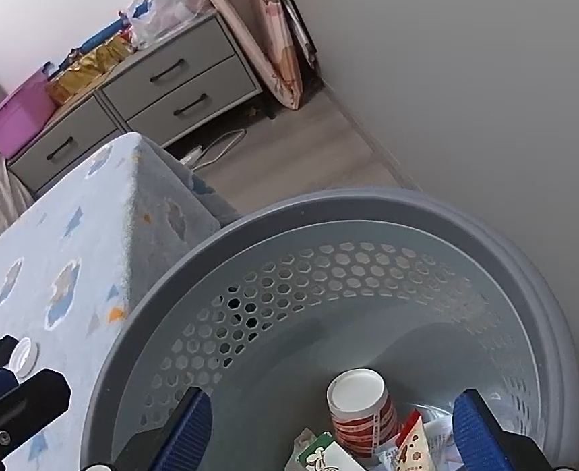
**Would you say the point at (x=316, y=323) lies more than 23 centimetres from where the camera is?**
yes

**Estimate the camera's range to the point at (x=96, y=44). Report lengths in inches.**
52

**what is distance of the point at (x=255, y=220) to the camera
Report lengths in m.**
0.27

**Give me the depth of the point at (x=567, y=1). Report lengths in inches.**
7

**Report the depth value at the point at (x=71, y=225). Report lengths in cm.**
49

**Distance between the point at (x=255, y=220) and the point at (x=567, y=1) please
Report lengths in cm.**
24

